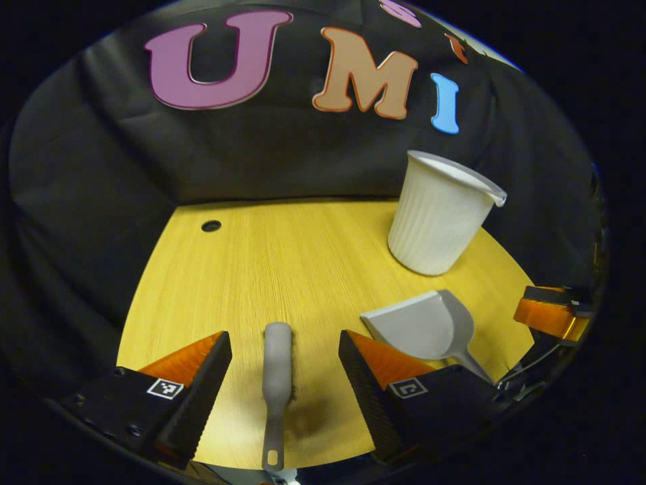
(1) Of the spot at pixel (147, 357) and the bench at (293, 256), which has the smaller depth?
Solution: spot at pixel (147, 357)
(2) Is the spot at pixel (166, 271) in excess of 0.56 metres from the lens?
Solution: nope
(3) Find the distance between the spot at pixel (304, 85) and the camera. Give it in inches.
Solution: 11.8
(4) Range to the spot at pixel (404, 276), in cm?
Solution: 36.1
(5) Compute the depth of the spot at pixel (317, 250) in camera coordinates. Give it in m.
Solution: 0.391
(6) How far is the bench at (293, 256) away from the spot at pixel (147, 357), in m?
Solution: 0.304
